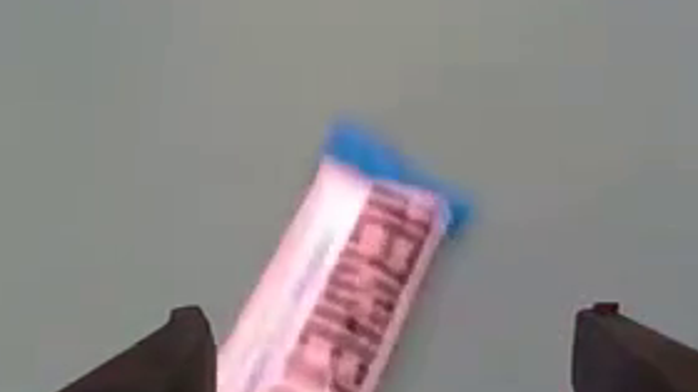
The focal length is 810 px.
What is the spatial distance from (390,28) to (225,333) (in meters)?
0.086

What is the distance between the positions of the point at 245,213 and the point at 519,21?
8.4 centimetres

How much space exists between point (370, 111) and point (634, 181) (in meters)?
0.058

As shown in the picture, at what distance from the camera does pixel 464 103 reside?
0.182m

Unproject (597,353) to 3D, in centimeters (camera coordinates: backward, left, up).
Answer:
(-9.9, -3.0, -1.9)

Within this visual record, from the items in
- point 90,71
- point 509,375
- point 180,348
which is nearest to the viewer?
point 180,348

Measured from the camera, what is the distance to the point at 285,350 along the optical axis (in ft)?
0.476

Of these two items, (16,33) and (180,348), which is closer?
(180,348)

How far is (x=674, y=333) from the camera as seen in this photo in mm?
151

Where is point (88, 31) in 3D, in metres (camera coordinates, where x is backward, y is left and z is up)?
(-0.191, 0.062, 0.039)

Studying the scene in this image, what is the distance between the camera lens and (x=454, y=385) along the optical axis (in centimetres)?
14.4

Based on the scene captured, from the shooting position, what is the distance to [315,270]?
15.4cm

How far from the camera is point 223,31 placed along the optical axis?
192 mm

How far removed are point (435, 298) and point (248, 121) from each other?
5.7 centimetres

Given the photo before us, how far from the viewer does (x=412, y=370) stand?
0.145m

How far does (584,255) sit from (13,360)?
11.0 cm

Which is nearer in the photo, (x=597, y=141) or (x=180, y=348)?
(x=180, y=348)

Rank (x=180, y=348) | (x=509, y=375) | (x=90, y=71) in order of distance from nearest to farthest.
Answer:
1. (x=180, y=348)
2. (x=509, y=375)
3. (x=90, y=71)

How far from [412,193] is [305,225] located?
2.3 cm

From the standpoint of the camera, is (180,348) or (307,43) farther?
(307,43)

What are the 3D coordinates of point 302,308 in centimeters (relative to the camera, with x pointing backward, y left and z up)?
(-15.0, 0.9, -2.1)

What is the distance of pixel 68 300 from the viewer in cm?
15.1

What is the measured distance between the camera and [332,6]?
0.648 feet
